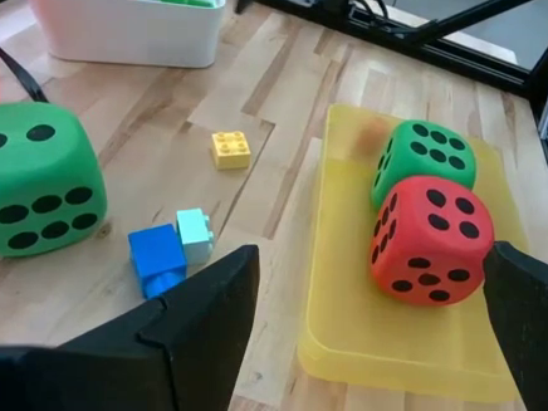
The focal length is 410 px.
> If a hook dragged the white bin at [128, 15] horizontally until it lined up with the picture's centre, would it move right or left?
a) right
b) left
a) right
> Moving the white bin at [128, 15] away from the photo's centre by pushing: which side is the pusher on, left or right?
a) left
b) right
b) right
